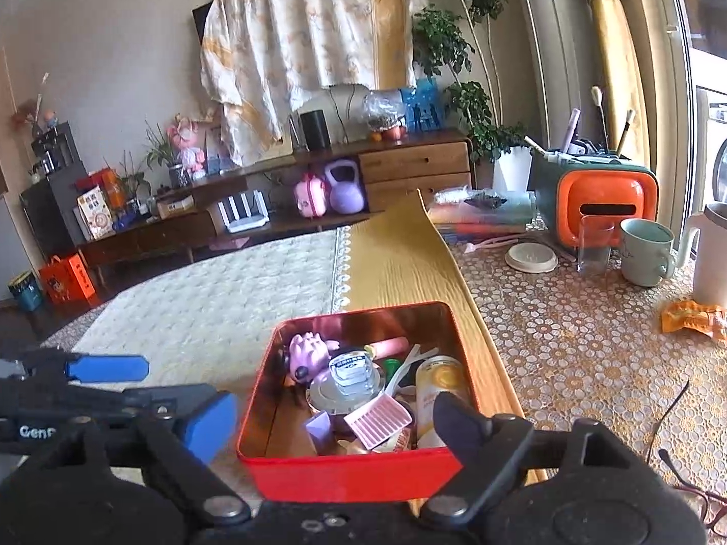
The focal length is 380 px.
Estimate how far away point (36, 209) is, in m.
2.08
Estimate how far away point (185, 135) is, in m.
1.93
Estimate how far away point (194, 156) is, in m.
2.02
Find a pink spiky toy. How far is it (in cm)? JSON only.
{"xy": [312, 350], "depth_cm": 37.1}
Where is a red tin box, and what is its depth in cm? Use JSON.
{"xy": [354, 475], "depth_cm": 24.7}
